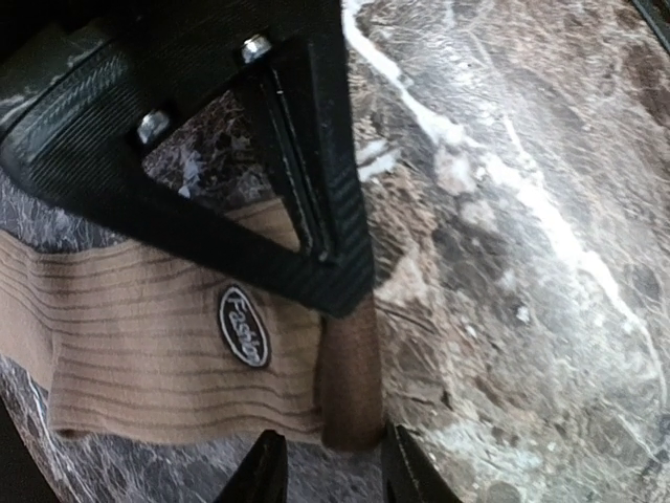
Starting your eye at the oval badge in the image and moving it to the tan sock at column 144, row 345, does your gaze move left or right?
Answer: left
From the viewpoint of someone looking back toward the camera, is the tan sock at column 144, row 345 left of the oval badge?
Answer: no
